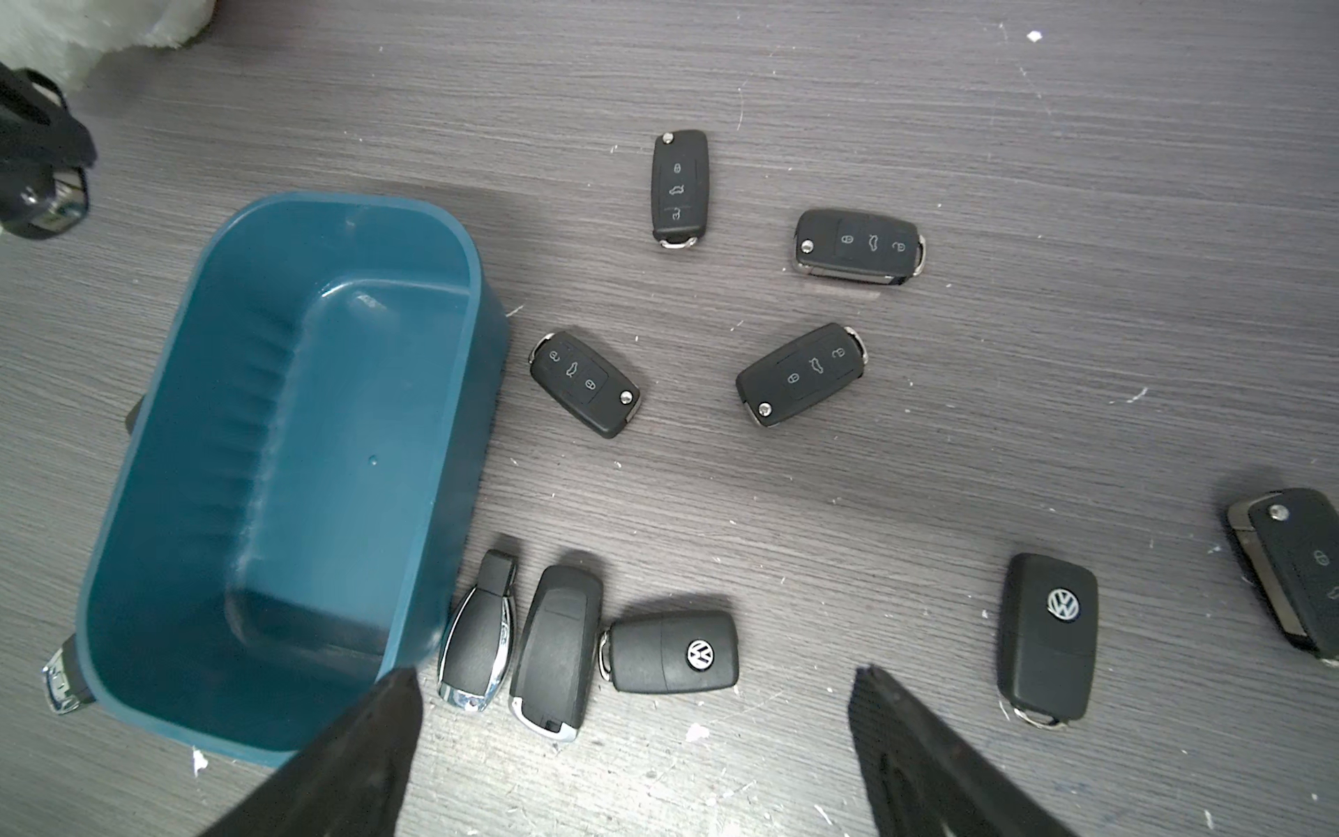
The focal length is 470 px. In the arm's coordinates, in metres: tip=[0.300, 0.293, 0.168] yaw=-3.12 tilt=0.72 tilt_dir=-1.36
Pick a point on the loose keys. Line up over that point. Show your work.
Loose keys: pixel (672, 653)
Going straight down, the gripper lands at: (704, 603)
Offset right in the image: about -0.014 m
Offset up in the image: about -0.021 m
Image right, in the arm's axes = (cos(yaw), sin(yaw)) = (cos(-3.12), sin(-3.12)) = (-1.000, -0.022)
Image up, in the arm's axes = (-sin(yaw), cos(yaw)) = (0.022, -1.000)
Move = offset right * image right + offset up * image up = -0.014 * (-1.000, -0.022) + (-0.021) * (0.022, -1.000) = (0.014, 0.021) m
Goal = tip + move = (0.300, 0.293) + (0.014, 0.021) = (0.314, 0.314) m
Distance to move = sqrt(0.014^2 + 0.021^2) = 0.025 m
Lined up to begin with (within 0.02 m)? 0.025 >= 0.02, so no
